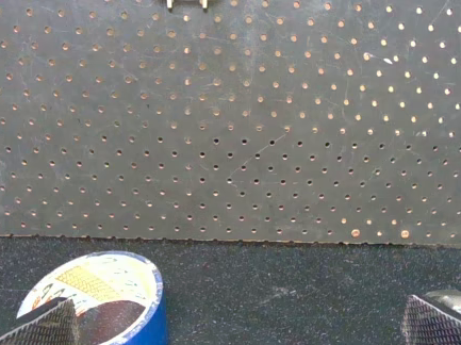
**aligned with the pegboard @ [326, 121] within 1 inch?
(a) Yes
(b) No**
(b) No

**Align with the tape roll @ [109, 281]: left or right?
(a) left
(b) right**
(a) left

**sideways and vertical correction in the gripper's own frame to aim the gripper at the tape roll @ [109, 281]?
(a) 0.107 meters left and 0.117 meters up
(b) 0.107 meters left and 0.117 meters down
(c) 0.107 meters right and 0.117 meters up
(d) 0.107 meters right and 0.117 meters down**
(b) 0.107 meters left and 0.117 meters down

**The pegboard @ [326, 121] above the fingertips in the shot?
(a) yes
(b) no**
(a) yes

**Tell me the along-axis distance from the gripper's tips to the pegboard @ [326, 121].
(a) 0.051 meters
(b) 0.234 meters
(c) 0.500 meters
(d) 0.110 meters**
(b) 0.234 meters

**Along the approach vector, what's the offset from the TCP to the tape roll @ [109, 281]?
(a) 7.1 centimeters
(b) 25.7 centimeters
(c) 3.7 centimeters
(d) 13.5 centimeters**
(d) 13.5 centimeters

